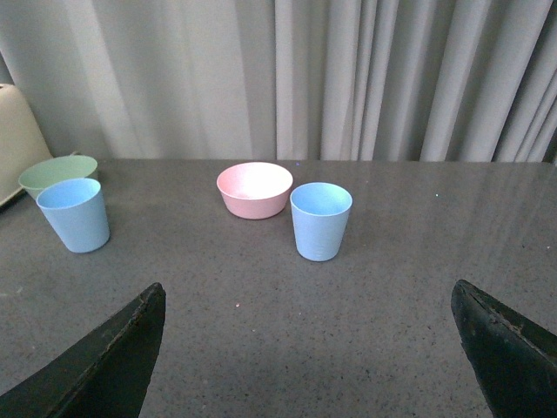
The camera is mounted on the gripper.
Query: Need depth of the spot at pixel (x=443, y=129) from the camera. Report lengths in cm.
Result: 67 cm.
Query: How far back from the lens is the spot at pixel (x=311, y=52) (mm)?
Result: 601 mm.
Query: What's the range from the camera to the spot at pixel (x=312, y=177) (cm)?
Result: 66 cm.
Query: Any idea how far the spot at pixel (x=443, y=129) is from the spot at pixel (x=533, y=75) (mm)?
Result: 160 mm.
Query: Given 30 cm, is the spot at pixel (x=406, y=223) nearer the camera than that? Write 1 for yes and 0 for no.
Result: 0
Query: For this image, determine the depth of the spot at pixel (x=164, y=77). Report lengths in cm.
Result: 65 cm.
